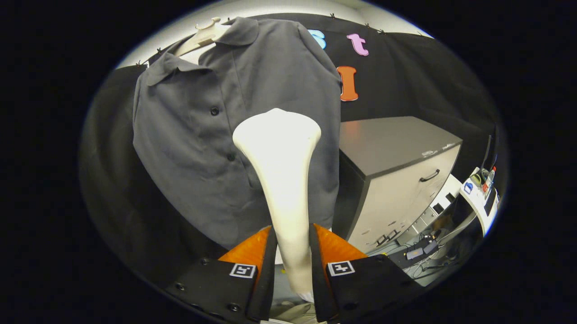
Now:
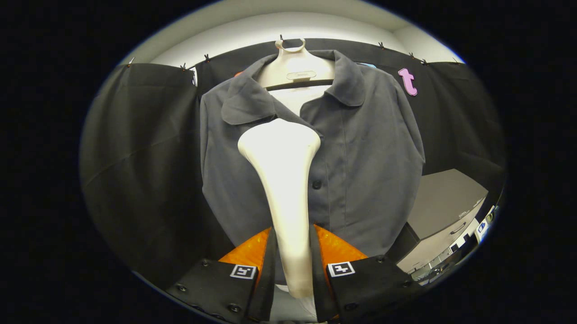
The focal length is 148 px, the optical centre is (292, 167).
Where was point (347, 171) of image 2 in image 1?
[241, 98]
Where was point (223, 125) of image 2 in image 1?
[147, 89]
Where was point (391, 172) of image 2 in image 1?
[295, 94]
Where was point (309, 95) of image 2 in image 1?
[206, 49]
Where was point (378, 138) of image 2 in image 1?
[273, 65]
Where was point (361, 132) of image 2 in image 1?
[252, 62]
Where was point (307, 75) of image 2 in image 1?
[209, 37]
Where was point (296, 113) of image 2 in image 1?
[194, 63]
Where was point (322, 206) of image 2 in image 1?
[224, 138]
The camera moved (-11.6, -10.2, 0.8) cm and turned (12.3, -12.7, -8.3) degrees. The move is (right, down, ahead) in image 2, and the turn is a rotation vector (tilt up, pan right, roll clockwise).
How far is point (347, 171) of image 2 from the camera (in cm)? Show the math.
Match in image 1: (241, 98)
Lens distortion: too large to triangulate
Depth ≈ 24.7 cm
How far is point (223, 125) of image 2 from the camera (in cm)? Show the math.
Match in image 1: (147, 89)
Lens distortion: too large to triangulate
Depth ≈ 23.6 cm
